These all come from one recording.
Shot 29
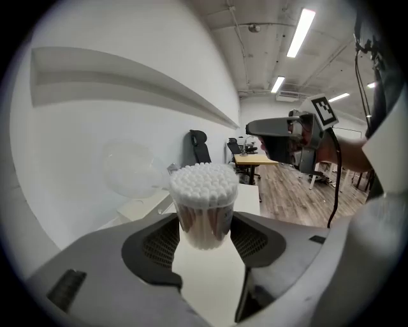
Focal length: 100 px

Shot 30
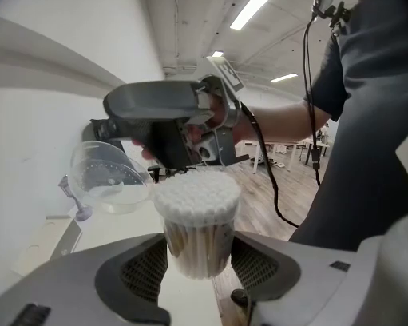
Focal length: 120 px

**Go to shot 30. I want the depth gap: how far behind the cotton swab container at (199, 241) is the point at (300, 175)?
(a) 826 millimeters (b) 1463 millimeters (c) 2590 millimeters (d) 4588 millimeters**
(c) 2590 millimeters

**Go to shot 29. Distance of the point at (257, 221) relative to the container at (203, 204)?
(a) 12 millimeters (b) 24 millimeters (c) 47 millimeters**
(c) 47 millimeters

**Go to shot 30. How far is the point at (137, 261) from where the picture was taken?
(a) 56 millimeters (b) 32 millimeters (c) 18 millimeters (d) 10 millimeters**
(a) 56 millimeters

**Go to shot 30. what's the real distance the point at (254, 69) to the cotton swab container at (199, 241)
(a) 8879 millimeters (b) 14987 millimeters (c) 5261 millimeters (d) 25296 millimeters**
(c) 5261 millimeters

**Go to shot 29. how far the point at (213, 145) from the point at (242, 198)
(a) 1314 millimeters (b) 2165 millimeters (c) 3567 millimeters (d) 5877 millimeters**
(a) 1314 millimeters

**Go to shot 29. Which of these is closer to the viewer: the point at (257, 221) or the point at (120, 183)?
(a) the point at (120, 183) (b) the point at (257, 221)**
(b) the point at (257, 221)

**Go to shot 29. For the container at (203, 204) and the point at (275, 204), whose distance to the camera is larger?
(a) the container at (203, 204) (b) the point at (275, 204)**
(b) the point at (275, 204)

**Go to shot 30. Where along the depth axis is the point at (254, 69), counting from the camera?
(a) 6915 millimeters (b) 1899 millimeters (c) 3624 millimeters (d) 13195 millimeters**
(c) 3624 millimeters

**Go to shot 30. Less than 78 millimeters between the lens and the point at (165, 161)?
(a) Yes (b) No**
(b) No

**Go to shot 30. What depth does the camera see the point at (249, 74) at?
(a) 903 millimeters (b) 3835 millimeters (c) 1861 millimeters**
(b) 3835 millimeters

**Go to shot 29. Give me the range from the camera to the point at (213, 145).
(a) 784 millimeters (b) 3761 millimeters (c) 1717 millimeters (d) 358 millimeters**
(c) 1717 millimeters

